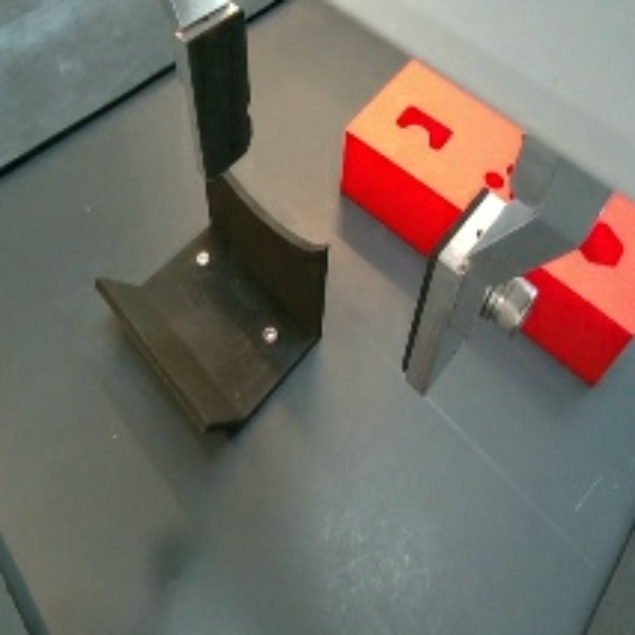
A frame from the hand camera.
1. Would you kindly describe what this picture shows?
A gripper's two fingers are seen above a grey surface, with a dark bracket-like holder near one finger and a red block with cut-out shapes behind the other.
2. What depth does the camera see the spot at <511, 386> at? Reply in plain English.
The depth at the spot at <511, 386> is 13.2 inches.
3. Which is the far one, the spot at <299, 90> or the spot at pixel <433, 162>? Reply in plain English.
Comparing how far the spot at <299, 90> and the spot at pixel <433, 162> are from the camera, the farther is the spot at <299, 90>.
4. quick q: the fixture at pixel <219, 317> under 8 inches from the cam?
No
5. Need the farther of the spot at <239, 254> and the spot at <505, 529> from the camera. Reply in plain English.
Of the spot at <239, 254> and the spot at <505, 529>, the camera is farther from the spot at <239, 254>.
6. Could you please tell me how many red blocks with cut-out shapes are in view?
There is one red block with cut-out shapes.
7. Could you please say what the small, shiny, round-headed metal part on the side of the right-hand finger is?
It looks like a metal bolt or similar fastener.
